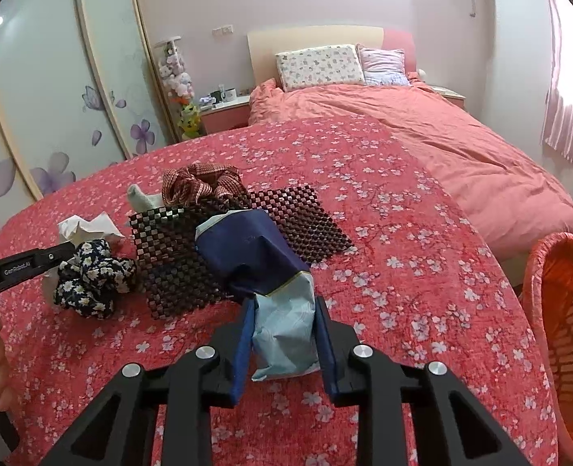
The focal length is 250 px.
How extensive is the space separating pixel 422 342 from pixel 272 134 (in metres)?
0.34

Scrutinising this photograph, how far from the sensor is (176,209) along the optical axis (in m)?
0.16

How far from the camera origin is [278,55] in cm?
157.8

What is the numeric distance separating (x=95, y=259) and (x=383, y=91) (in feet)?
6.14

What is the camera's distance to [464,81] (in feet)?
5.88

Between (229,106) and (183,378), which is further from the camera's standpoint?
(229,106)

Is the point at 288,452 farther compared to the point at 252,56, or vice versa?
the point at 252,56

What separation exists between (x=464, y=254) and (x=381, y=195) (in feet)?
0.31

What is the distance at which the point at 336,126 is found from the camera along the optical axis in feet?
1.20

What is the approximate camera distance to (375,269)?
0.16 meters

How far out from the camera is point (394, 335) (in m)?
0.13

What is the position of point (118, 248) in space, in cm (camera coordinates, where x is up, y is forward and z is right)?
(-1.4, 21.7, -17.4)

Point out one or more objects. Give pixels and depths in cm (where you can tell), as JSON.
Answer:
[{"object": "bed", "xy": [427, 117], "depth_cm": 109.0}, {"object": "brown checked cloth", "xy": [201, 182]}, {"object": "dark flowered scrunchie", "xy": [94, 277], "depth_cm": 13.7}, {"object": "black checkered mat", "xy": [189, 247], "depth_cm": 16.0}, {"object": "orange basket", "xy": [569, 344]}]

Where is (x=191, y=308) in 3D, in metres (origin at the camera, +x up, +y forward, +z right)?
(-0.051, 0.157, -0.065)

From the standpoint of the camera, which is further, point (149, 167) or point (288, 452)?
point (149, 167)

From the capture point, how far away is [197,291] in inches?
6.26

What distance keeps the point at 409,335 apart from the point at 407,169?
0.637ft

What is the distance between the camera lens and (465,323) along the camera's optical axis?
0.396ft
